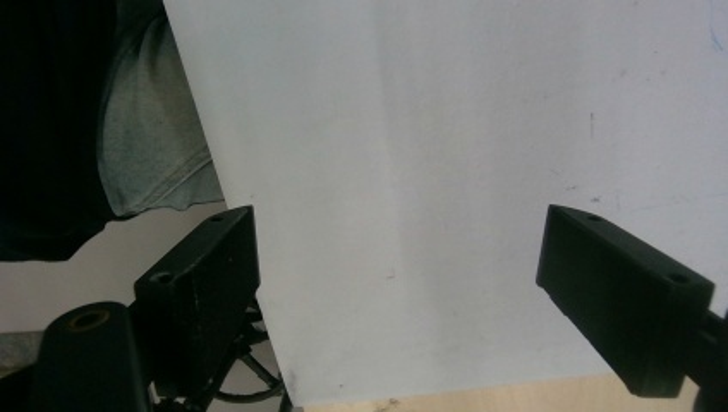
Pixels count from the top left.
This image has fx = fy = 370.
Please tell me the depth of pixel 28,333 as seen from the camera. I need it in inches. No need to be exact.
The camera is 44 inches from pixel 28,333.
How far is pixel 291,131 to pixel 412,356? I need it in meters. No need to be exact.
It comes to 0.18 meters.
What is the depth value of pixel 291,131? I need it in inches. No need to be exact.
The depth is 9 inches.
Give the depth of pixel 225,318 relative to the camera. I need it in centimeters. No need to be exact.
8 centimeters, roughly.
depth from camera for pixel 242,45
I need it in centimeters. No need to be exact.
Roughly 22 centimeters from the viewpoint.
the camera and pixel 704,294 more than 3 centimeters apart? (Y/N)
Y
